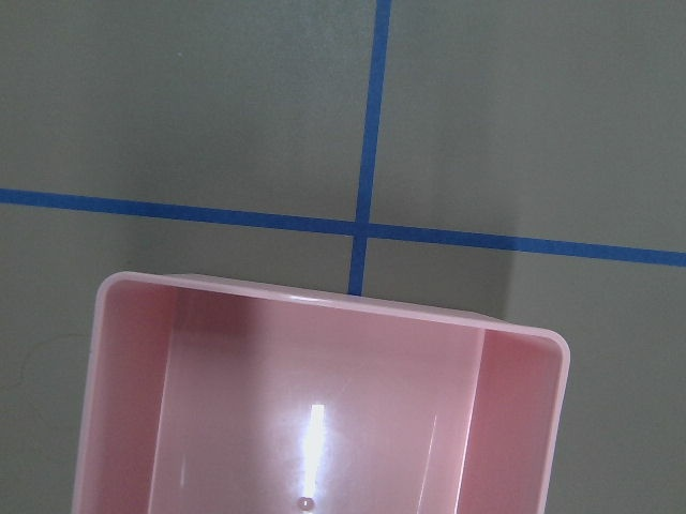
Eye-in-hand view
i need the depth for point <212, 276>
34.9 centimeters.
Please report the distance between the lens and point <205, 126>.
34.8 centimeters.
What is the distance between the camera and point <304, 245>?
35.5 centimeters.
I need the actual distance from point <571, 271> to point <304, 245>, not the on-screen one.
19.5 centimeters.
How far off is point <505, 220> from whoever took this picture?
35.8 centimeters.
What is the distance between the camera and point <571, 271>?
36.2 centimeters.
